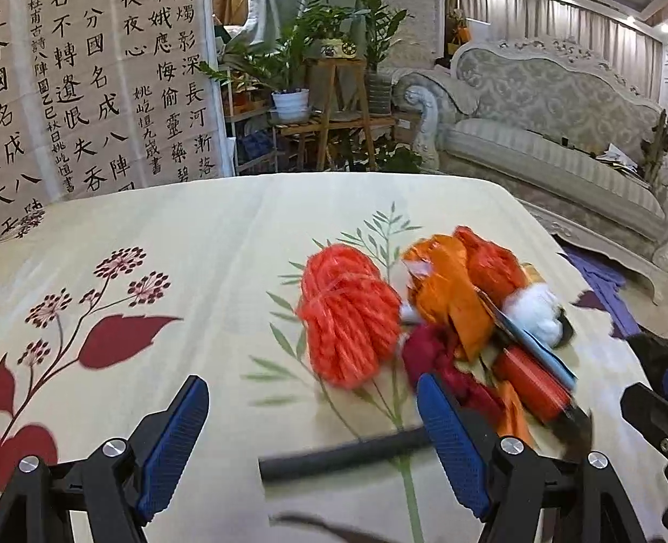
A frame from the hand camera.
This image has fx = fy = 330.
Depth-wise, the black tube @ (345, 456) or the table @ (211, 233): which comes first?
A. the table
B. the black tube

B.

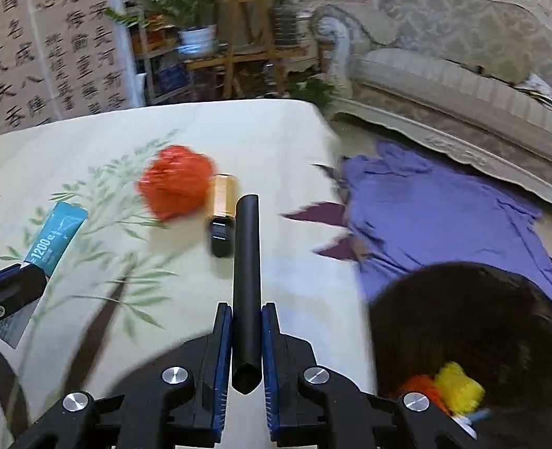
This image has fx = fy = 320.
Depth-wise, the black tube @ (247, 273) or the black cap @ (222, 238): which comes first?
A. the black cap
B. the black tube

B.

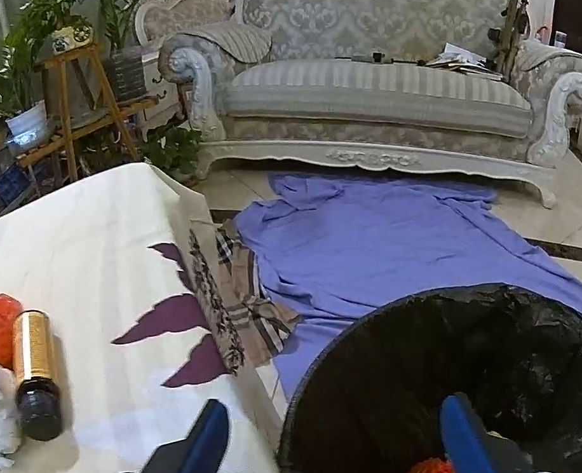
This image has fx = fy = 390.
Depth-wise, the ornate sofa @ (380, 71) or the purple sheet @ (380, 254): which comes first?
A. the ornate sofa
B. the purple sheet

B.

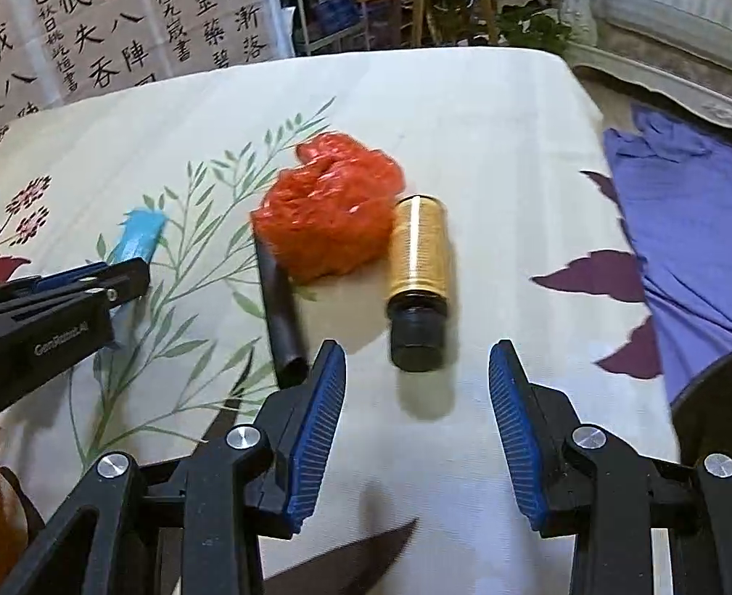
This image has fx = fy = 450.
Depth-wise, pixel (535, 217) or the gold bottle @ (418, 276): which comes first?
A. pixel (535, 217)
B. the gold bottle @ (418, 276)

B.

